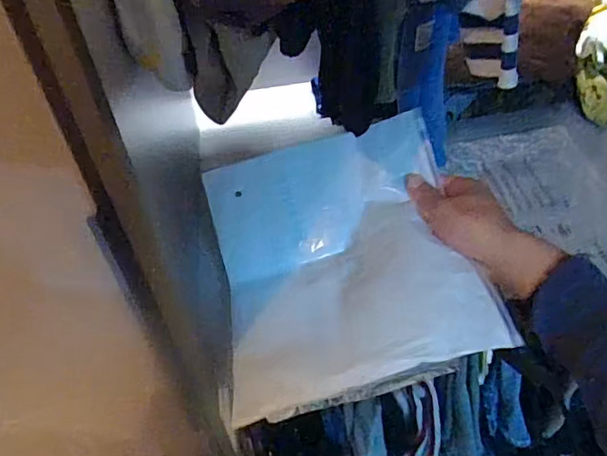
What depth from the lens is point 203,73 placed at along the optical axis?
0.49 meters

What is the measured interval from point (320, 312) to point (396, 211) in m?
0.13

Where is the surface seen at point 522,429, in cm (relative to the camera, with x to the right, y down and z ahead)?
(40.8, 37.5, 100.5)

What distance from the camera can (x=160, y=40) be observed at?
435mm

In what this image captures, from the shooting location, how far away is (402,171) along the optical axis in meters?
0.57

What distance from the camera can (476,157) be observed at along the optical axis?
0.75 meters

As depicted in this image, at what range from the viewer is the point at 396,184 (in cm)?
56.6

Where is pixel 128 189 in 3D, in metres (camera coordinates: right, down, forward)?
(-0.114, -0.025, 0.349)

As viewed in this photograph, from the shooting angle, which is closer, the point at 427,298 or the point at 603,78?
the point at 427,298

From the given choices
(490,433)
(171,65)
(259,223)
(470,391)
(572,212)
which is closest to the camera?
(171,65)

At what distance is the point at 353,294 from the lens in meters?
0.50

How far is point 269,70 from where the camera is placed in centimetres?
83.0

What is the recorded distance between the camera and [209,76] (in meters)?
0.49

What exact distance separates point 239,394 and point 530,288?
0.27 m

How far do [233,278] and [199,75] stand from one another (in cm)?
20.8

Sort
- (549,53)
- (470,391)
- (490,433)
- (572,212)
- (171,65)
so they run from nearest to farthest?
1. (171,65)
2. (572,212)
3. (549,53)
4. (470,391)
5. (490,433)

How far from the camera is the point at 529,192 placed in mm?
697

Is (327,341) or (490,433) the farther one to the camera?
(490,433)

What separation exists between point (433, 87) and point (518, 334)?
0.28m

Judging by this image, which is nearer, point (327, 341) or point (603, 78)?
point (327, 341)

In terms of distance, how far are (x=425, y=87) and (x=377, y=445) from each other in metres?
0.64

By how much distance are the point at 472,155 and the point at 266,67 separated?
1.102ft

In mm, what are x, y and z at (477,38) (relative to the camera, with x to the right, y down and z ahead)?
(136, -147, 420)
